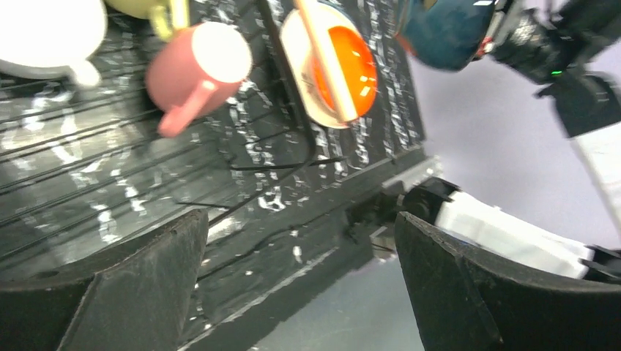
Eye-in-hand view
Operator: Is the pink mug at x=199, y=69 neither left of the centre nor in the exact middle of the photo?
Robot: no
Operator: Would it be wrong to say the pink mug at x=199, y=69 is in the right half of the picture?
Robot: yes
